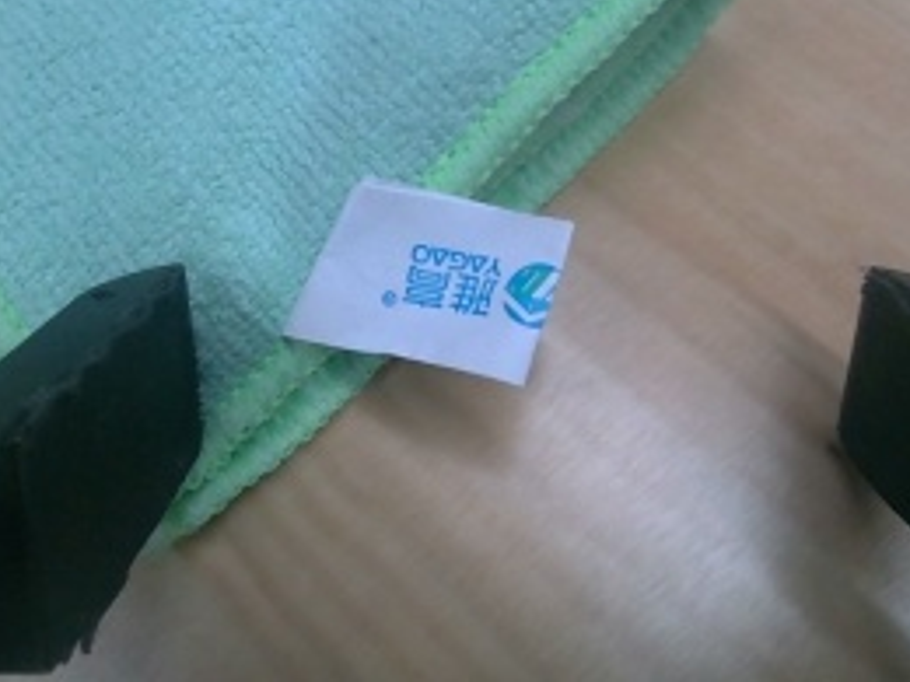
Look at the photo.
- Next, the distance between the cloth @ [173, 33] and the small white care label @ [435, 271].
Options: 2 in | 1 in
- 2 in
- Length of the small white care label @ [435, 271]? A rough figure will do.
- 1 in
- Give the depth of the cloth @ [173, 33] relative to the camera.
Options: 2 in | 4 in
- 4 in
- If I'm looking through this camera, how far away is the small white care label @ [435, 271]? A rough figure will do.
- 3 in
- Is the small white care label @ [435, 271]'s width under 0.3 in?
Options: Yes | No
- No
